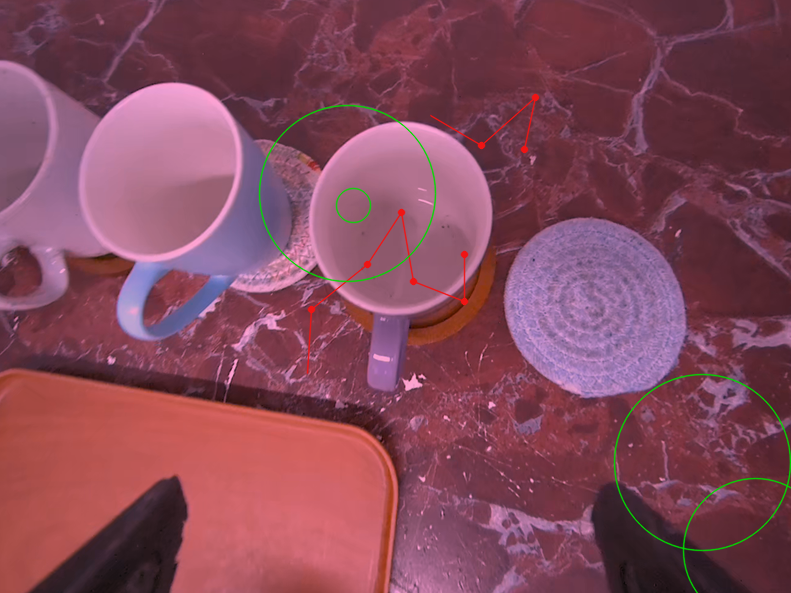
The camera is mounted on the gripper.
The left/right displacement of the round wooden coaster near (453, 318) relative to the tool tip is 0.05 metres right.
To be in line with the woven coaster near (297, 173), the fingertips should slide 0.06 metres left.
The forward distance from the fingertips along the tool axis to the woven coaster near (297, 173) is 0.24 metres.
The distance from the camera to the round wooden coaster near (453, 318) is 0.27 metres.
